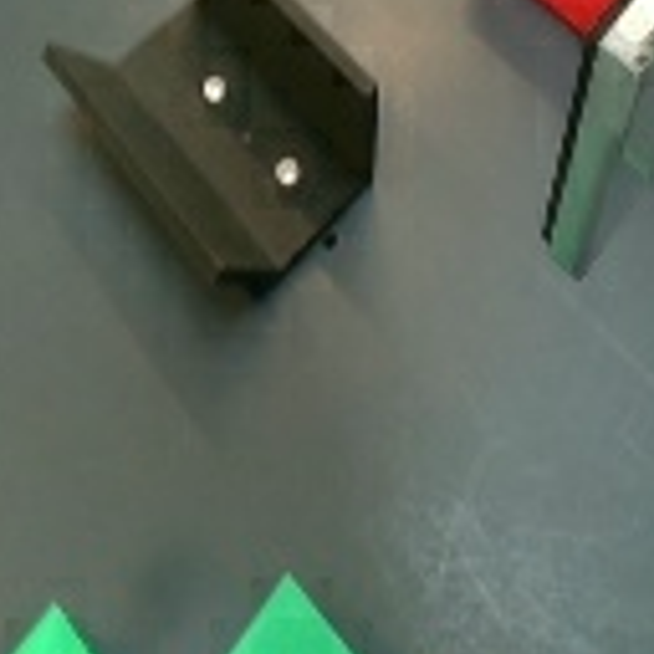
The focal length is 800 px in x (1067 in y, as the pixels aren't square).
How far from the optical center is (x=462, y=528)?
299mm

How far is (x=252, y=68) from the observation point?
372mm

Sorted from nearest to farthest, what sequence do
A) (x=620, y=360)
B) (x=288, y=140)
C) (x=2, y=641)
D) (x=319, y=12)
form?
(x=2, y=641) < (x=620, y=360) < (x=288, y=140) < (x=319, y=12)

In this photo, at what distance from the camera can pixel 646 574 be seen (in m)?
0.290

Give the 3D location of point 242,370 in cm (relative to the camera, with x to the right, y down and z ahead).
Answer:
(-3.3, 1.2, 32.5)

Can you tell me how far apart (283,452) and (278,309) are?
0.155 feet

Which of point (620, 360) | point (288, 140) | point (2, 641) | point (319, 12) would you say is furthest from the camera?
point (319, 12)

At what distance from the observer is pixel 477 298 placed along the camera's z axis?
1.092 feet

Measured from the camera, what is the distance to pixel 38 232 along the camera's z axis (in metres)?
0.351

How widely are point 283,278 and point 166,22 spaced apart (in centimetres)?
12.3

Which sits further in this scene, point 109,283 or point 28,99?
point 28,99

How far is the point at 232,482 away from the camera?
30.8 cm

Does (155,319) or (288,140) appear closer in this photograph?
(155,319)

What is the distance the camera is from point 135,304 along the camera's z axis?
337mm

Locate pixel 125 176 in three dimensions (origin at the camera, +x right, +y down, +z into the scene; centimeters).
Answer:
(-9.1, -5.2, 36.1)

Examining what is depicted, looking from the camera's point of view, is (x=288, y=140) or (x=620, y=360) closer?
(x=620, y=360)

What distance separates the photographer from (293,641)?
258 mm

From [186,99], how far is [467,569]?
199 millimetres

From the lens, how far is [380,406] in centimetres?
31.7

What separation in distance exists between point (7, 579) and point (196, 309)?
0.102m

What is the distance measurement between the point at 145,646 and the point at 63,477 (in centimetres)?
5.9

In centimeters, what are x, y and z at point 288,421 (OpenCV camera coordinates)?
(-1.5, 2.7, 31.6)

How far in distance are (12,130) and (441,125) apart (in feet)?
0.658
